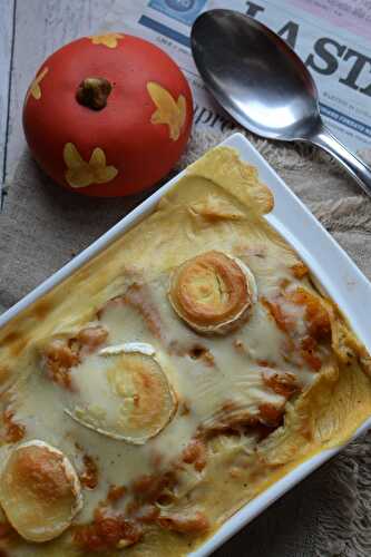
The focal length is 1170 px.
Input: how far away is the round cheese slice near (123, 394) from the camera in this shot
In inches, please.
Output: The camera is 18.4 in from the round cheese slice near (123, 394).
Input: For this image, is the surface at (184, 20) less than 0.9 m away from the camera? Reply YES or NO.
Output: YES
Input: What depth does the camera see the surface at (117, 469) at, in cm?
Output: I'd say 46.8 cm.
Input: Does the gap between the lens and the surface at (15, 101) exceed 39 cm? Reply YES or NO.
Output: YES
